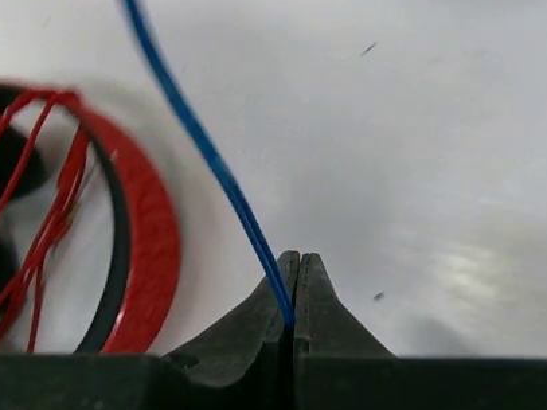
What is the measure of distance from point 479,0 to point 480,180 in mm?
86

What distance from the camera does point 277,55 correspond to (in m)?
0.28

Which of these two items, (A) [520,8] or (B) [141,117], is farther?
(B) [141,117]

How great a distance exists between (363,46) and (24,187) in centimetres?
21.4

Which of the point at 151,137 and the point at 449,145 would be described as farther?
the point at 151,137

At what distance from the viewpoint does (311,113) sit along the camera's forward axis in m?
0.26

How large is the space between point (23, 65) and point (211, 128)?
0.18 metres

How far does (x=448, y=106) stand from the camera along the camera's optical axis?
22.6cm

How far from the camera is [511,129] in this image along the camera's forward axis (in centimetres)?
21.0

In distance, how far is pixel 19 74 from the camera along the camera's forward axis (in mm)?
382

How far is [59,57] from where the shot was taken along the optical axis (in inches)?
14.38

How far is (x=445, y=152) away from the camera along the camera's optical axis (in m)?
0.22

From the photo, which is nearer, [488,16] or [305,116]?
[488,16]

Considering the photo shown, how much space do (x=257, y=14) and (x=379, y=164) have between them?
0.389ft

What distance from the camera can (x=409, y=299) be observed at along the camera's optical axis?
0.21 m

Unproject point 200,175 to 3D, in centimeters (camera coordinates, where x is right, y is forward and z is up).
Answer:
(-3.8, 28.3, 1.6)

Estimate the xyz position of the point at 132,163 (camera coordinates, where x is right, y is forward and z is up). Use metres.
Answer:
(-0.067, 0.260, 0.020)

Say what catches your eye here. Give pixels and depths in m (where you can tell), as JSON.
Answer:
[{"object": "thin blue cable", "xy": [178, 101]}, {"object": "white desk", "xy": [485, 148], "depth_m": 0.213}]
